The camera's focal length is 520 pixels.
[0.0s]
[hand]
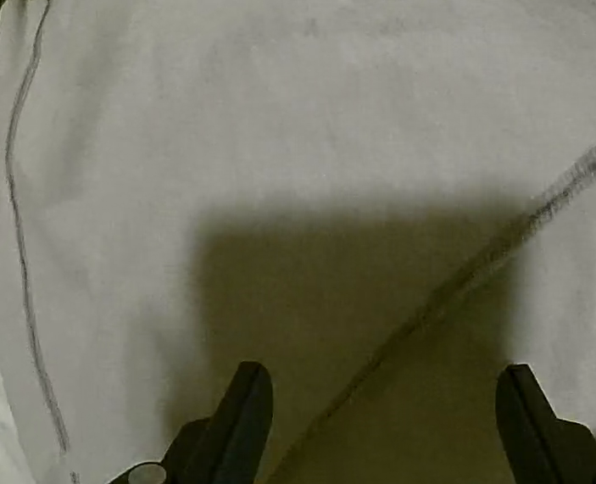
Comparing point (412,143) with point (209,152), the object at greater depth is point (209,152).
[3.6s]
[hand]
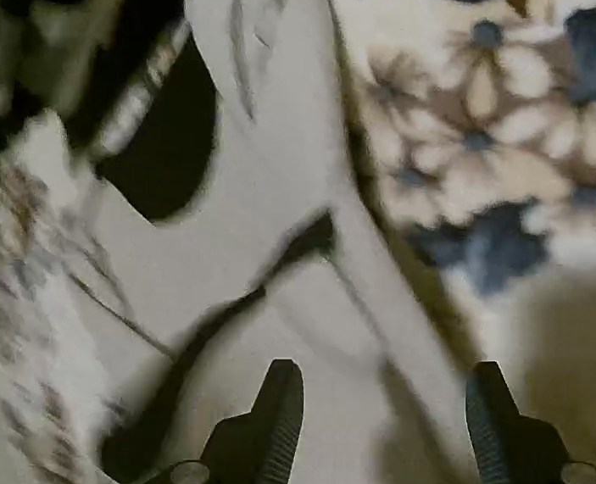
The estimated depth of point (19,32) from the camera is 30.3 cm.
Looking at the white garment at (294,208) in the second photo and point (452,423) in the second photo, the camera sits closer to point (452,423) in the second photo.
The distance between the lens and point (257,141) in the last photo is 27.5 cm.
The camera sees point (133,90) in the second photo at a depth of 38.1 cm.
